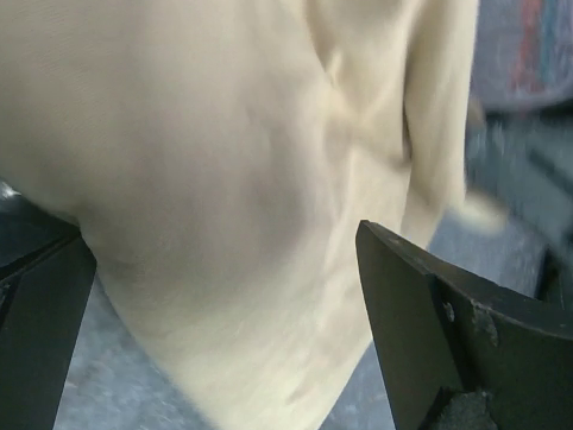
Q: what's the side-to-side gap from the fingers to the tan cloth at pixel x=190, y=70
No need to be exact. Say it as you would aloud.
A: One centimetre to the left
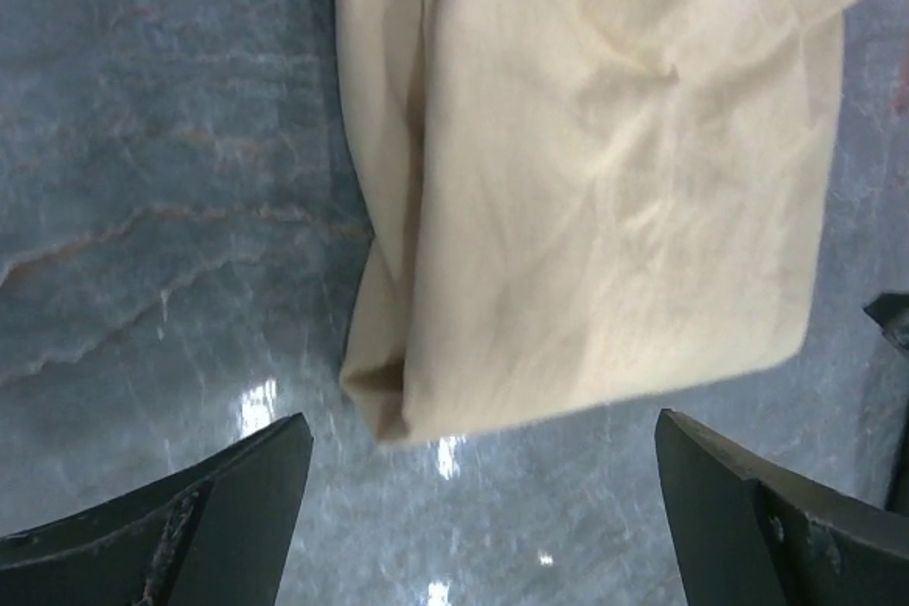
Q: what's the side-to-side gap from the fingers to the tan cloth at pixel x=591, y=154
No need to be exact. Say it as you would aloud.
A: Three centimetres to the right
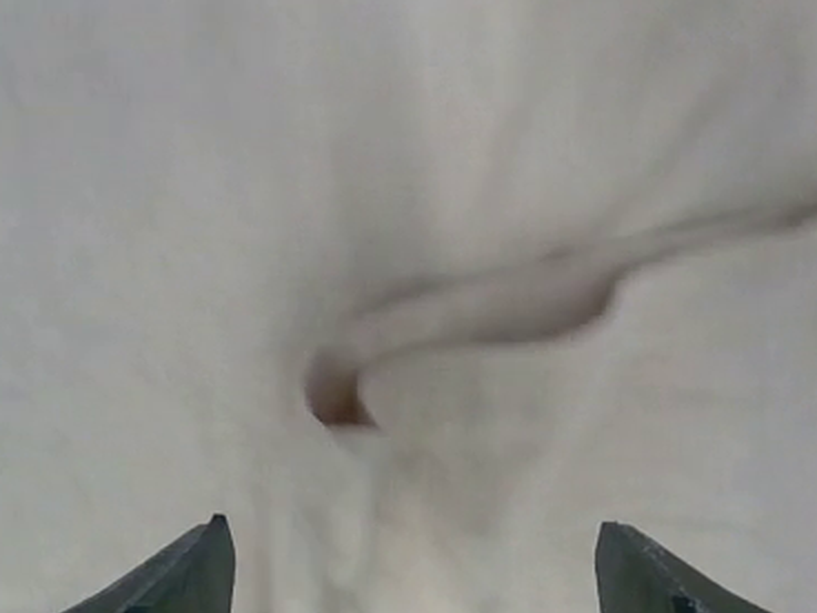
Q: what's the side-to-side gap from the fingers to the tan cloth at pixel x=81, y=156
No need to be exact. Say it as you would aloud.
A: Eight centimetres to the left
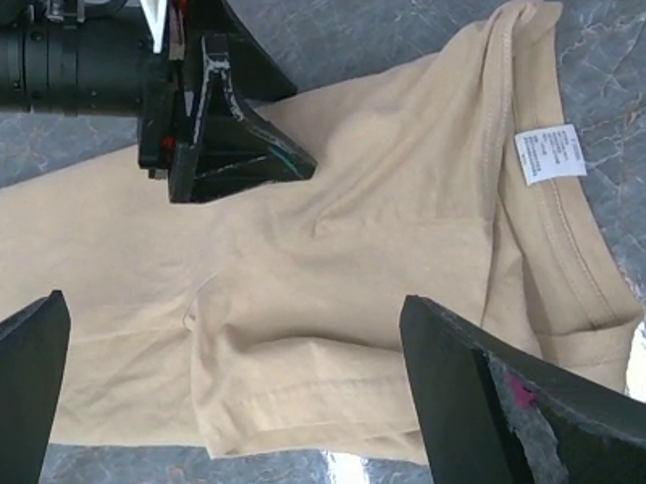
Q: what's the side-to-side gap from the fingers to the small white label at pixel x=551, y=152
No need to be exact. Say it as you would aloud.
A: Seventeen centimetres to the right
